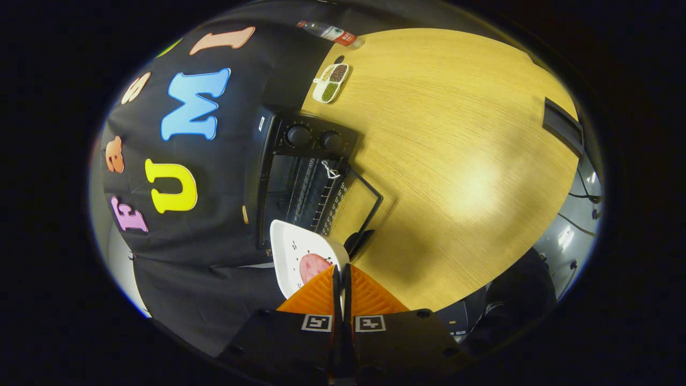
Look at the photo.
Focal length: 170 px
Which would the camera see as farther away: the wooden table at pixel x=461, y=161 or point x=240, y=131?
Checking the wooden table at pixel x=461, y=161 against point x=240, y=131, the farther from the camera turns out to be point x=240, y=131.

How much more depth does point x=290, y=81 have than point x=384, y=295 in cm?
Depth-wise, point x=290, y=81 exceeds point x=384, y=295 by 46.1 cm.

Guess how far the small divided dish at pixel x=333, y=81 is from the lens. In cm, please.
The camera sees the small divided dish at pixel x=333, y=81 at a depth of 43.2 cm.

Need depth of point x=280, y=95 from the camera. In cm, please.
Point x=280, y=95 sits 57.4 cm from the camera.

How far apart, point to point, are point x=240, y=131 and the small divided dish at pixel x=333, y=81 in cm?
Point x=240, y=131 and the small divided dish at pixel x=333, y=81 are 44.5 cm apart.

